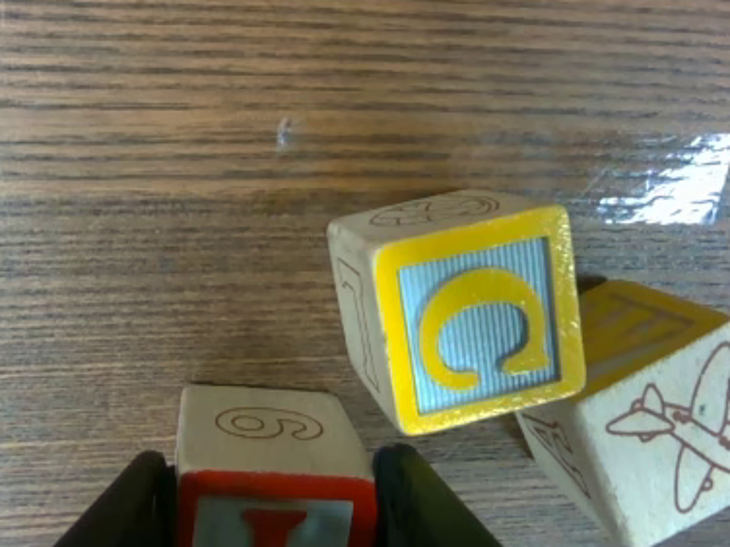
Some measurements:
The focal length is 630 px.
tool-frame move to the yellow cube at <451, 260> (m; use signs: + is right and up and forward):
[0.025, 0.034, 0.008]
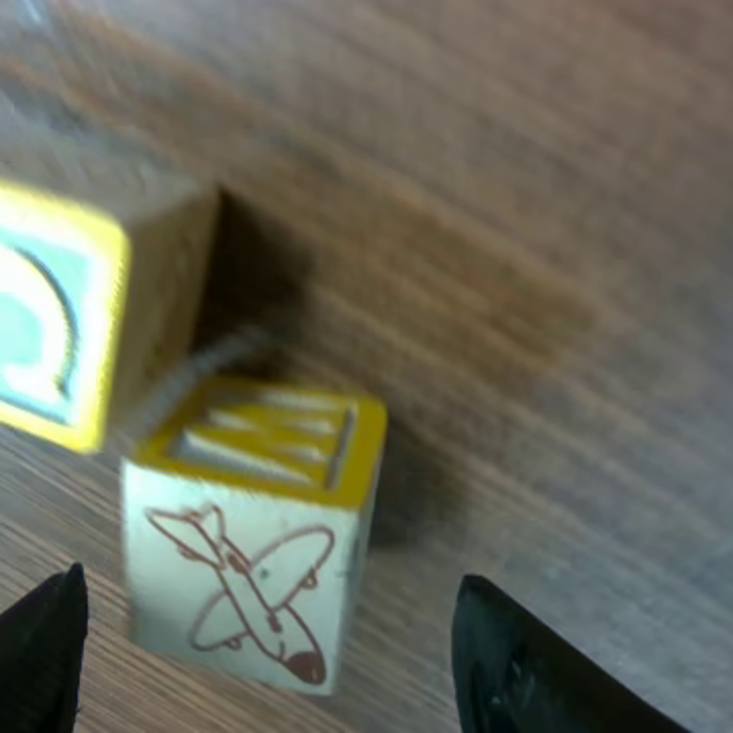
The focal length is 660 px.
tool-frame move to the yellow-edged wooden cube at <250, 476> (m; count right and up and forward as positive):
[-0.002, 0.026, -0.006]
